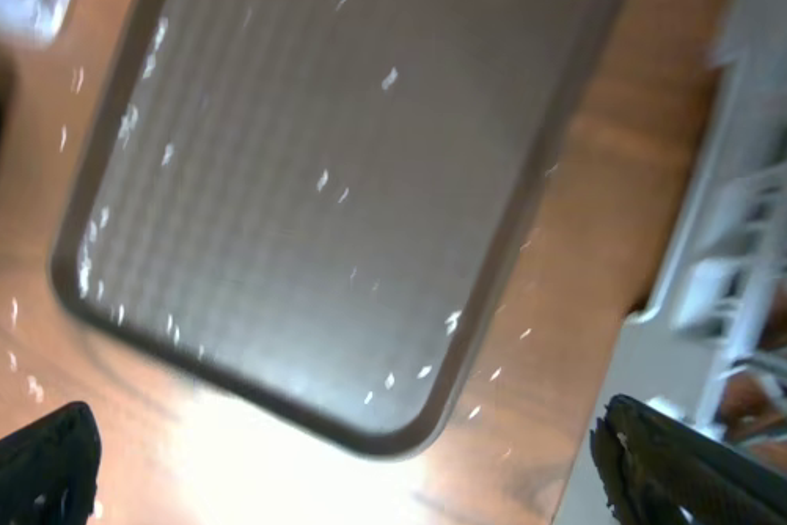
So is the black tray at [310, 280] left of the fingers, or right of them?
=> left
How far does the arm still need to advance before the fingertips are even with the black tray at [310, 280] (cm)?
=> around 23.2 cm
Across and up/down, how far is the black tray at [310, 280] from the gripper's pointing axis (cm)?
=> left: 2.1 cm, down: 8.5 cm
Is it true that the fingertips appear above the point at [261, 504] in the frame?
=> yes
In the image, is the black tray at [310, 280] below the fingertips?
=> no
